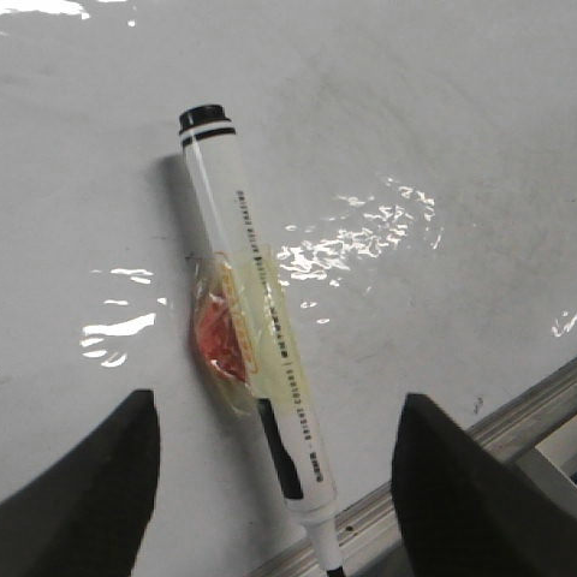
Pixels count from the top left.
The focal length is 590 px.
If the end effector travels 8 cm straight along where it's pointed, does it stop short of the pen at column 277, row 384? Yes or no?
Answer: no
